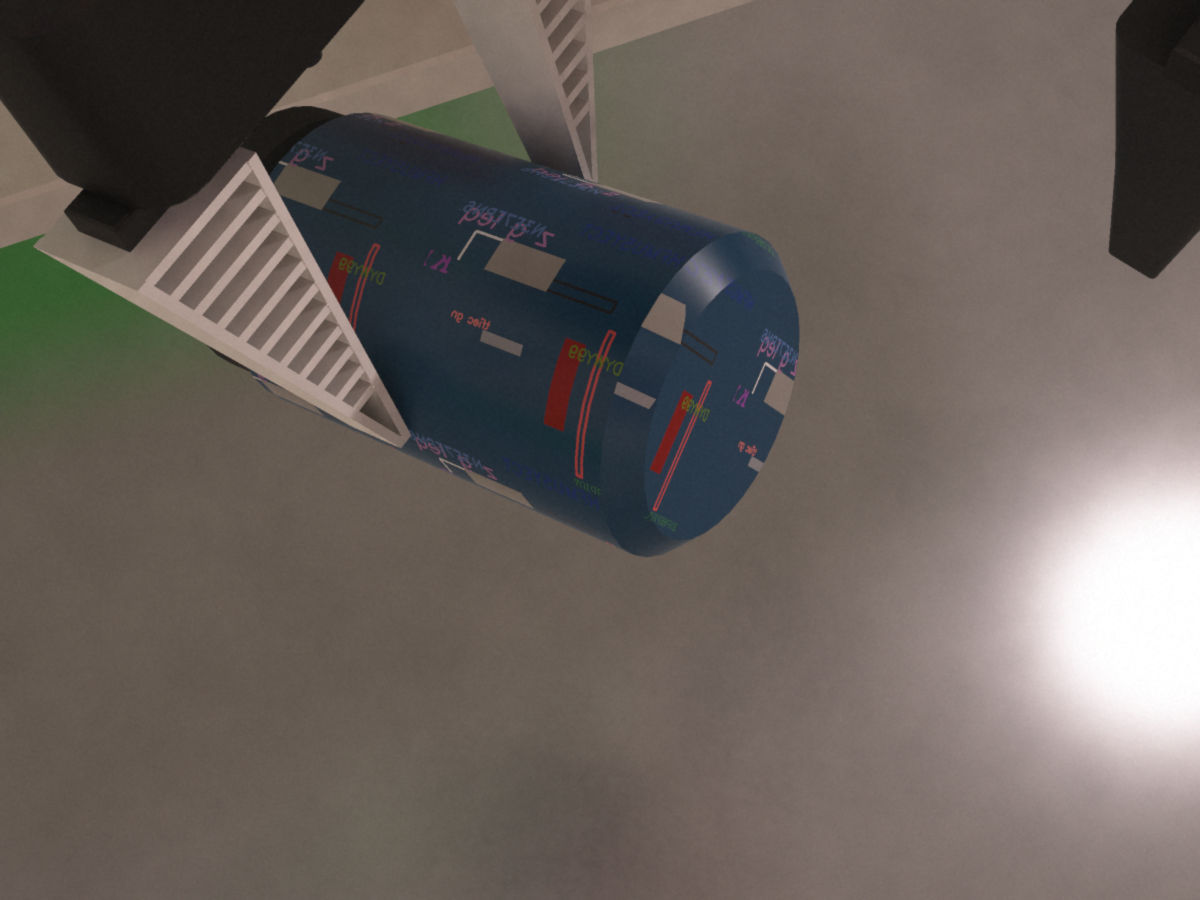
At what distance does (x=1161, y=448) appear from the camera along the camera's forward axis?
1280 mm

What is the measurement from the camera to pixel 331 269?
35.8cm

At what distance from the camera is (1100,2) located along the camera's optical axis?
4.547ft

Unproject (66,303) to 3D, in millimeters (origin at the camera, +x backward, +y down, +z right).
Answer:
(-1303, -110, -401)

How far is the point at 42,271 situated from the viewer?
1.31m

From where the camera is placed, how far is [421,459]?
0.37m

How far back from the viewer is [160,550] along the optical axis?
1.25 meters

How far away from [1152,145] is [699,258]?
11.5 centimetres

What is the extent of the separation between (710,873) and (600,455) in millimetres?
912

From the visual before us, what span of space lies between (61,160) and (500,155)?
11.6 cm

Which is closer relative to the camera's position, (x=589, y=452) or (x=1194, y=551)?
(x=589, y=452)

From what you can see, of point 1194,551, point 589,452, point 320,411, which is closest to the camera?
point 589,452

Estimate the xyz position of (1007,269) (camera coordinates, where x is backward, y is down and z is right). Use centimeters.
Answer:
(-131.9, -13.7, 31.0)

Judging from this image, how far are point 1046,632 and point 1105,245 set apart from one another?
1.008ft

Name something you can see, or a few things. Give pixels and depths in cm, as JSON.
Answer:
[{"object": "jar", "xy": [544, 324], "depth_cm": 33.2}]

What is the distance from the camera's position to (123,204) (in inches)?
10.91

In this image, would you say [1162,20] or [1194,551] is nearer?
[1162,20]

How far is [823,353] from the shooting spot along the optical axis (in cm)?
129.8
